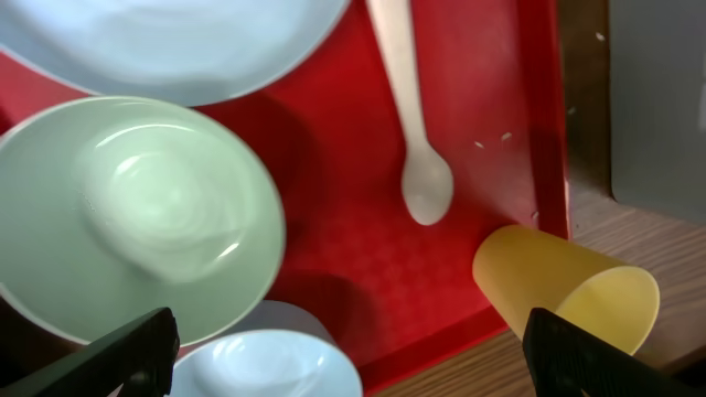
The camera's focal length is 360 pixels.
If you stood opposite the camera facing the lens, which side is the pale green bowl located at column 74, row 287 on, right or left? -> right
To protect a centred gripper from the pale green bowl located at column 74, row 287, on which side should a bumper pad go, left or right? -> left
